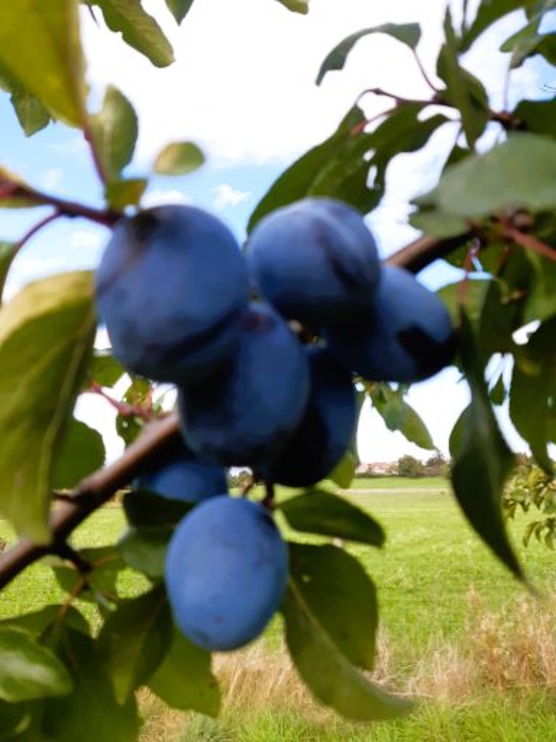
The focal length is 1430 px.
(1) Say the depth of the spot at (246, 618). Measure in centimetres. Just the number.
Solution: 36.2
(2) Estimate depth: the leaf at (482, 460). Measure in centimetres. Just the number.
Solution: 36.0
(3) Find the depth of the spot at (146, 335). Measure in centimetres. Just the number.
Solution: 32.5
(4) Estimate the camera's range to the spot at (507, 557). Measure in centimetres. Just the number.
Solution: 35.8
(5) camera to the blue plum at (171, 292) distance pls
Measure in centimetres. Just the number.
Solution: 32.4
